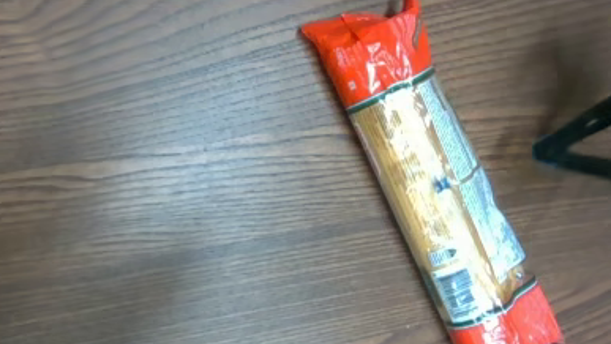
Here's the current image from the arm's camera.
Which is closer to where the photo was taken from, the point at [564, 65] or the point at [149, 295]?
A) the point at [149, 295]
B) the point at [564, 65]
A)
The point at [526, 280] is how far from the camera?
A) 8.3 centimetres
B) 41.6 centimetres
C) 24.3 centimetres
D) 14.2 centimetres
B)
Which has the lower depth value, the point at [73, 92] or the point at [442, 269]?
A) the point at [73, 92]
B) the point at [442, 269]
A)
